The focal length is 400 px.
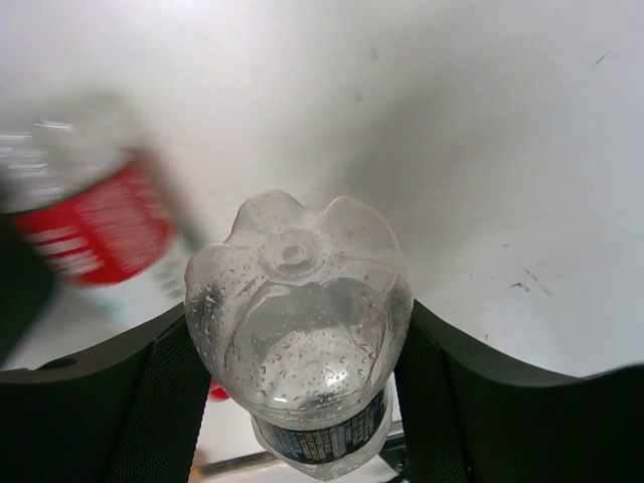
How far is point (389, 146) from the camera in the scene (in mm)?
231

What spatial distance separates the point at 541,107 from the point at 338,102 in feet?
0.36

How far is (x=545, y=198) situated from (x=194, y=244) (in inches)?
9.28

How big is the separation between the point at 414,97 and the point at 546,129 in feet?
0.26

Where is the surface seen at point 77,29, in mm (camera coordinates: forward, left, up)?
(203, 127, 113)

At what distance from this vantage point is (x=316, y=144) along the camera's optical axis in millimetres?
233

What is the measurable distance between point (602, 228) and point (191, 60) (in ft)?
0.90

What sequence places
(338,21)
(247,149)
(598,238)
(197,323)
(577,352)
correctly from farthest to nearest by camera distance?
(577,352) > (598,238) > (247,149) > (338,21) > (197,323)

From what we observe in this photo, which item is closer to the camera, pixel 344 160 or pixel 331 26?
pixel 331 26

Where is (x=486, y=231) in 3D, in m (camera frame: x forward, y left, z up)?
(0.263, -0.110, 0.010)

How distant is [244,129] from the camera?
0.754 ft

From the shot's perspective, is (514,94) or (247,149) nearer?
(514,94)

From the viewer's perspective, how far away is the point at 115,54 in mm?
209

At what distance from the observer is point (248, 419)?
0.41m

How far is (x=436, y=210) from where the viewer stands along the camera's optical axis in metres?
0.26

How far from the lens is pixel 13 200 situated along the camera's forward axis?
7.80 inches

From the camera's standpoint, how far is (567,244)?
0.27 metres
